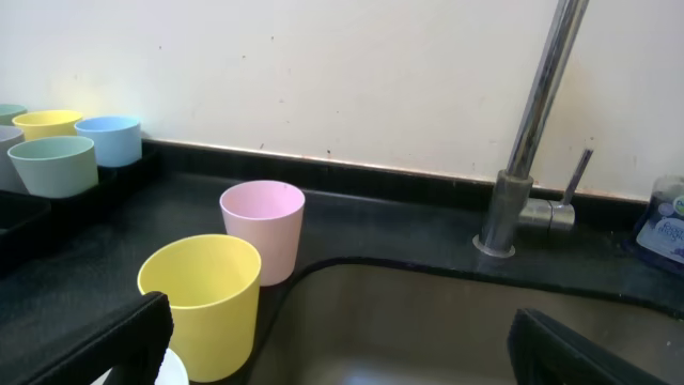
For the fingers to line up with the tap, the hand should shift 185mm right.
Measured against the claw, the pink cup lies left.
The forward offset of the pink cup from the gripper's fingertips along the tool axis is 175mm.
